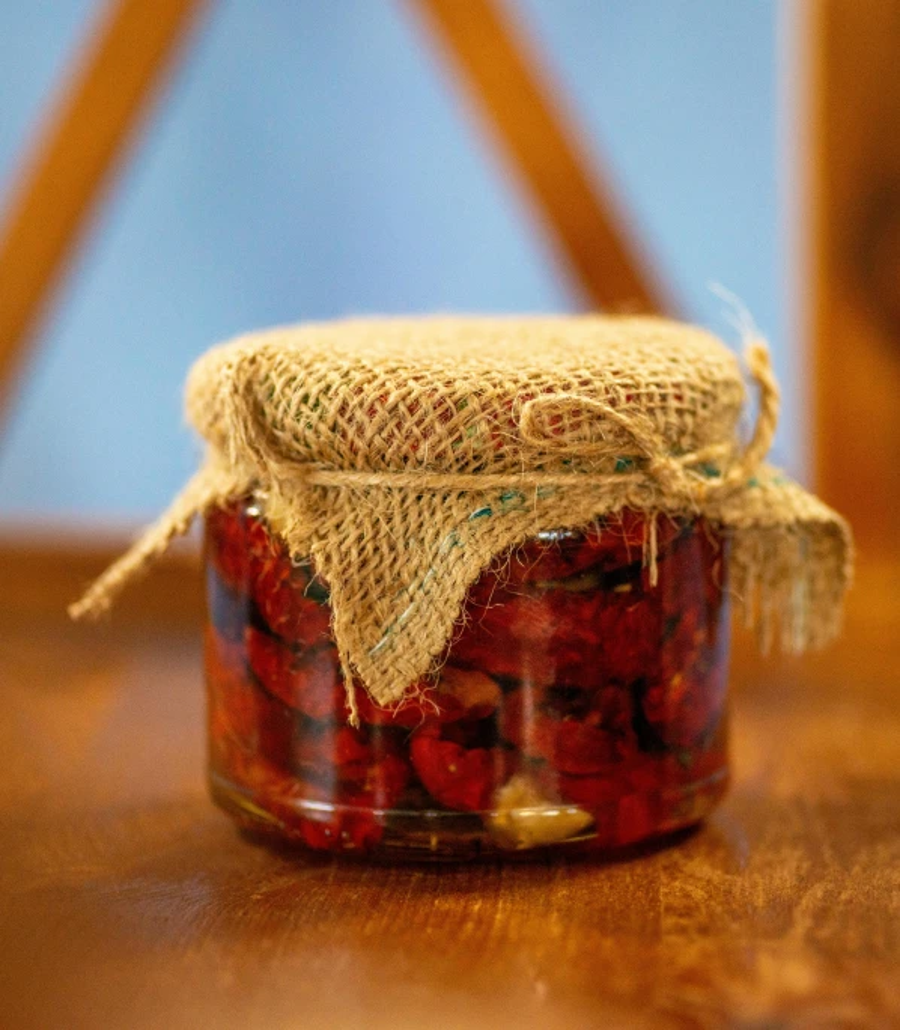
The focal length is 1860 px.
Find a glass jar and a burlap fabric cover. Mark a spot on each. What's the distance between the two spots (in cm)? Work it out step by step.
Glass jar: pixel (500, 711), depth: about 30.2 cm
Burlap fabric cover: pixel (494, 467), depth: about 29.7 cm
Gap in the image plane: about 3.9 cm
Depth gap = 30.2 - 29.7 = 0.5 cm
Total distance = sqrt(gap in the image plane^2 + depth gap^2) = sqrt(3.9^2 + 0.5^2) = 3.9 cm
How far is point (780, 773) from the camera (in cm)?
37.5
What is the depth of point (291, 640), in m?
0.31
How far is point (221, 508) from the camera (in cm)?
32.3
